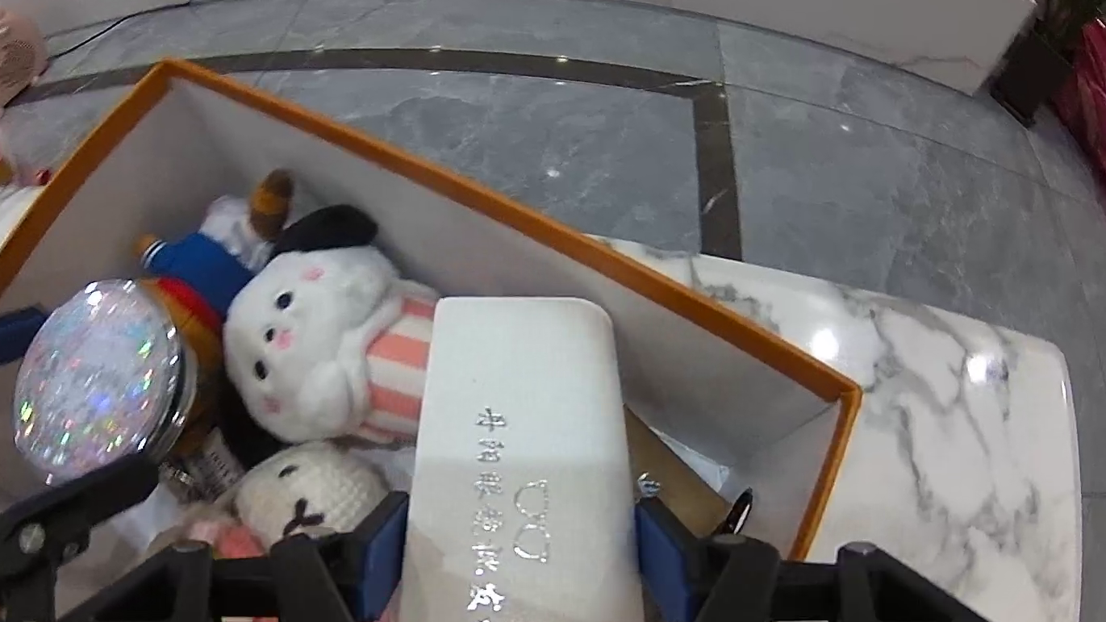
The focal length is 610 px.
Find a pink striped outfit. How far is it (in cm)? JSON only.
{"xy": [399, 366], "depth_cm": 20.9}
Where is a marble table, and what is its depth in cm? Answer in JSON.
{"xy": [965, 452], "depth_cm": 26.5}
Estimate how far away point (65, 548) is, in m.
0.116
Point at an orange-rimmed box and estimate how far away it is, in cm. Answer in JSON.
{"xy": [844, 388], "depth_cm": 15.7}
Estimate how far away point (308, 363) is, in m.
0.204
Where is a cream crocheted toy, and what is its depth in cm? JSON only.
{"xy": [311, 485], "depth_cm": 20.5}
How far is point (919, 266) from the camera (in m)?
0.776
